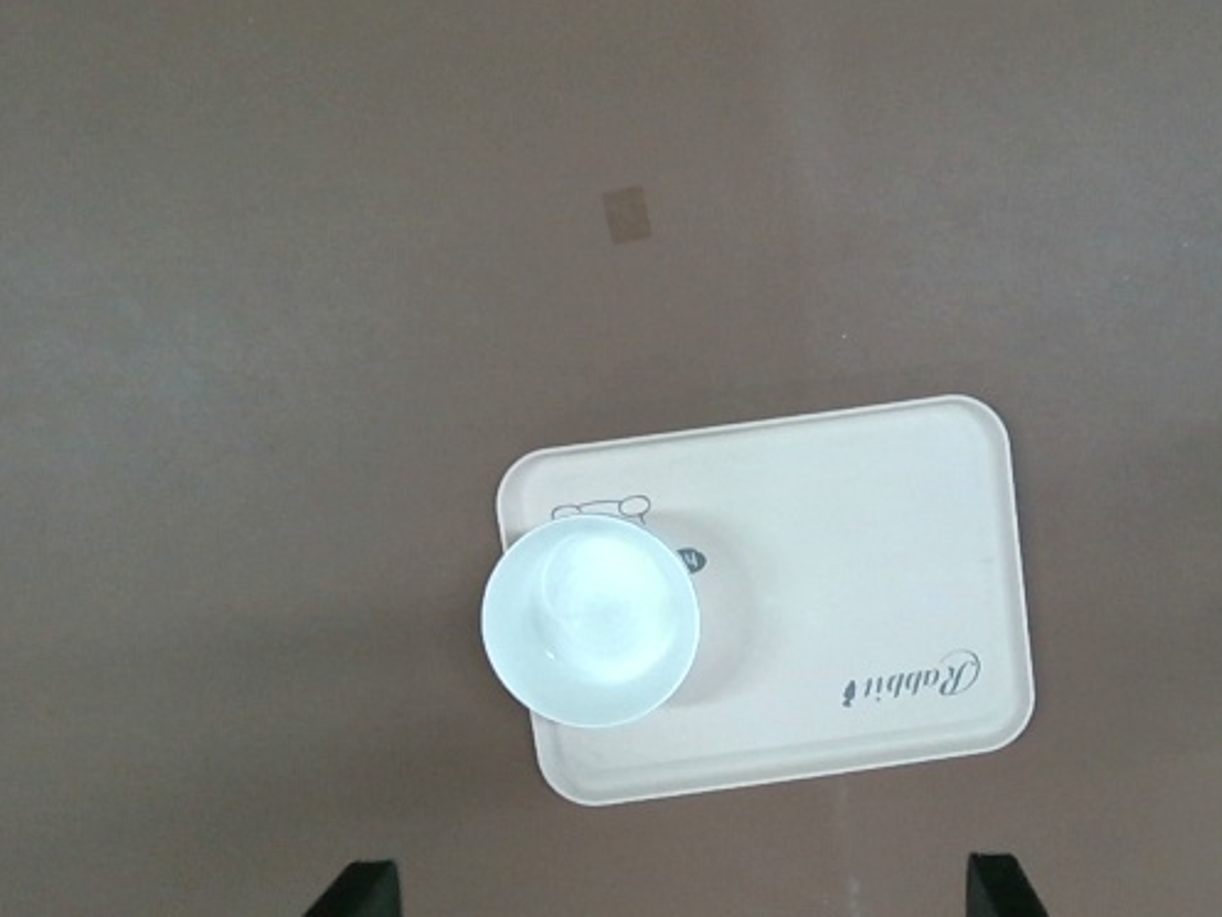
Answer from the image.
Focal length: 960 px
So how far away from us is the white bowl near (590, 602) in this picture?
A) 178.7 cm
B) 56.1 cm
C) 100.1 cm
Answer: B)
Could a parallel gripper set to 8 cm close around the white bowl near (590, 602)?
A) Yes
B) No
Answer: B)
